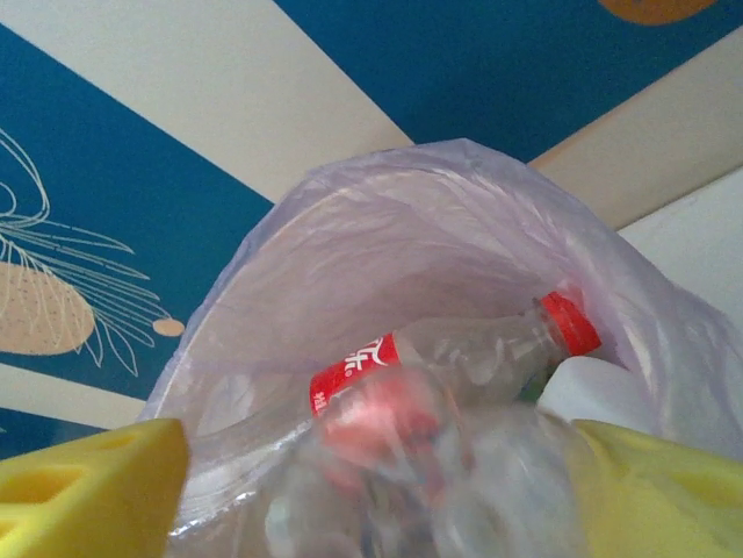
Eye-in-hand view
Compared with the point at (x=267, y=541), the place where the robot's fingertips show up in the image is higher.
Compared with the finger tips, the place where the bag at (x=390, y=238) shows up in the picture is higher.
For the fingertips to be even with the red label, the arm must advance 10 cm.
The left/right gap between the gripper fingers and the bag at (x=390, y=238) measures 1 cm to the right.
